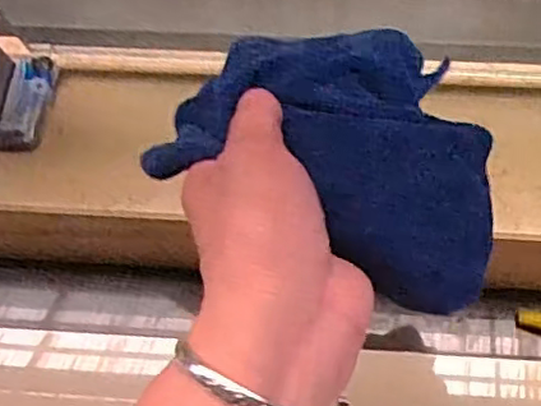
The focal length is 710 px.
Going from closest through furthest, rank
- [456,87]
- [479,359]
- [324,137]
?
1. [324,137]
2. [456,87]
3. [479,359]

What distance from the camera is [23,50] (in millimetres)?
662

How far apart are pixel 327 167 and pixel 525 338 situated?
1.383 ft

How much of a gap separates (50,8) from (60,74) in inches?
2.11

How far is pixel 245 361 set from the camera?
0.222 m

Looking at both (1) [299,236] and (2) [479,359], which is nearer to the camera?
(1) [299,236]

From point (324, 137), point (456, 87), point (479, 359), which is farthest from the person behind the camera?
point (479, 359)

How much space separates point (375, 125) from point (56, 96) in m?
0.434

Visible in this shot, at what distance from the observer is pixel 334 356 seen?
23.5 cm

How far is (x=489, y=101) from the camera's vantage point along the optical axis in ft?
1.870

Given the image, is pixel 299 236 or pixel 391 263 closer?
pixel 299 236

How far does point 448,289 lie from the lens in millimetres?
300

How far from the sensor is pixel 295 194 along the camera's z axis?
0.823 feet

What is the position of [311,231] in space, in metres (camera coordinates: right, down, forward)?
(0.015, 0.010, 0.246)

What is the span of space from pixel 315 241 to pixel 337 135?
0.213 feet

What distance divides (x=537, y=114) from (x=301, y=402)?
0.417 metres

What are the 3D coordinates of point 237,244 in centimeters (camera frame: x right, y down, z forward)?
(-1.0, 1.4, 23.6)

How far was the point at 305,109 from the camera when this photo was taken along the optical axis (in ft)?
0.981

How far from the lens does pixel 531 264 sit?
561 mm

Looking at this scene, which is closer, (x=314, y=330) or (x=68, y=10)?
(x=314, y=330)

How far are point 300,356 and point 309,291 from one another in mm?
21

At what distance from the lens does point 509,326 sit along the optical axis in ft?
2.049

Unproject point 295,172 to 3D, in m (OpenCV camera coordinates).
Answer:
(0.010, -0.010, 0.259)
